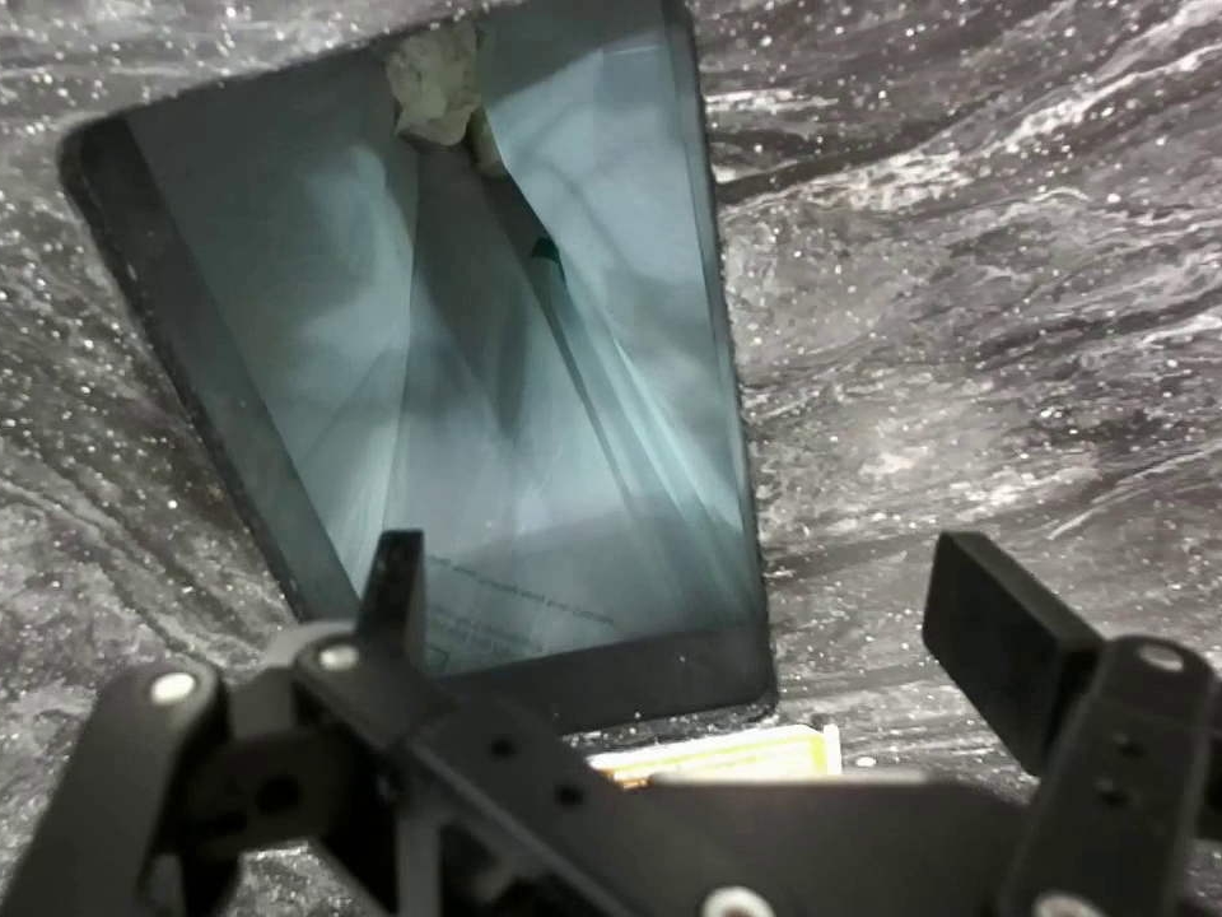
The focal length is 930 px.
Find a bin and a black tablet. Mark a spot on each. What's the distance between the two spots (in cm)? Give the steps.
Bin: pixel (219, 371), depth: about 24.6 cm
Black tablet: pixel (287, 256), depth: about 22.8 cm
Gap across the image: about 3.4 cm
Depth gap = 24.6 - 22.8 = 1.8 cm
Straight-line distance = sqrt(gap across the image^2 + depth gap^2) = sqrt(3.4^2 + 1.8^2) = 3.8 cm
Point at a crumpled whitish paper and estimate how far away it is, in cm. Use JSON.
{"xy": [438, 84], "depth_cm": 20.5}
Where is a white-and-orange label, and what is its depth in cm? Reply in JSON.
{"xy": [735, 754], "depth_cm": 33.7}
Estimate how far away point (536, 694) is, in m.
0.320
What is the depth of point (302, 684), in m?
0.110
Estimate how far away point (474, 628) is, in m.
0.301
